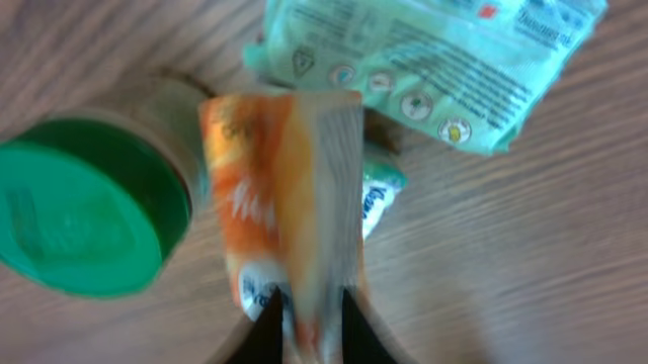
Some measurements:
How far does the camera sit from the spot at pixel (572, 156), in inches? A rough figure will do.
7 inches

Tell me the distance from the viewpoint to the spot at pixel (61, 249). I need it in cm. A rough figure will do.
11 centimetres

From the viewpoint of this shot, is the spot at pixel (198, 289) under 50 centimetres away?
yes

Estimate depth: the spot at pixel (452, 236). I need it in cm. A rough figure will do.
21 centimetres

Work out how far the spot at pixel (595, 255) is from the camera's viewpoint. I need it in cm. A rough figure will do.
21 centimetres

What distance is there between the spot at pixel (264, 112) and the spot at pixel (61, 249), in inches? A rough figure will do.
4 inches

